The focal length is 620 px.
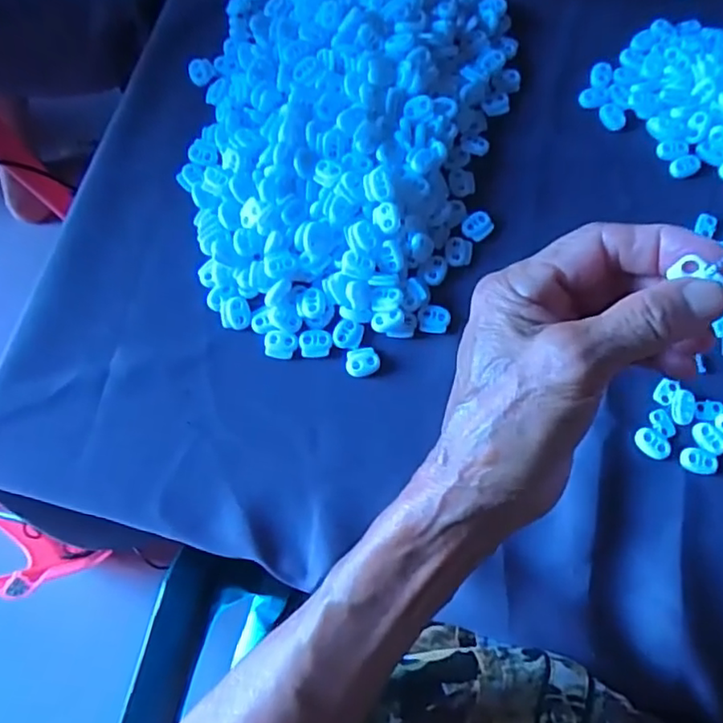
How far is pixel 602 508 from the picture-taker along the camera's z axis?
37.9 cm

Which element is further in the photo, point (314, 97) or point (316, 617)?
point (314, 97)

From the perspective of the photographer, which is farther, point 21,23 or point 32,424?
point 21,23

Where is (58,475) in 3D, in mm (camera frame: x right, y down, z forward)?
(-193, 73, 392)

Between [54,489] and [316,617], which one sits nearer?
[316,617]

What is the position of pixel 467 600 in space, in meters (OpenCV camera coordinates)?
(0.065, 0.145, 0.374)

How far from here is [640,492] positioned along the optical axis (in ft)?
1.266

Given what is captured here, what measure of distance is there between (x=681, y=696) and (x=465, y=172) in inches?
14.25

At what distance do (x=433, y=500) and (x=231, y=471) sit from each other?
205mm

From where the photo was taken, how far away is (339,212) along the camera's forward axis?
16.34 inches

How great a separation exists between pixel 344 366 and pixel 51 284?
0.679ft

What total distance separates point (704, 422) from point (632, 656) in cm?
15.1

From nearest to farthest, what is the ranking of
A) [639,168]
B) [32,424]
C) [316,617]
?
[316,617] < [32,424] < [639,168]

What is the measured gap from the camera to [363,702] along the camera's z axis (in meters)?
0.263

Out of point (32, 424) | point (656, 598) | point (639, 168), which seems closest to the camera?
point (656, 598)

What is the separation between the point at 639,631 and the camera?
0.358 metres

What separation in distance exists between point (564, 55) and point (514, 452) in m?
0.397

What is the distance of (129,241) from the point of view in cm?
43.2

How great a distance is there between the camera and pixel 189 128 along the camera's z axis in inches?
18.05

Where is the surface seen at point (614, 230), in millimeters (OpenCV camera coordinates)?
(88, -46, 214)

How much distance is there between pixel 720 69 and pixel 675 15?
78mm

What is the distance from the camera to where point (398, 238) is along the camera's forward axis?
41.2 cm

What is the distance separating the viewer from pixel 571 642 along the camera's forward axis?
34.8 centimetres
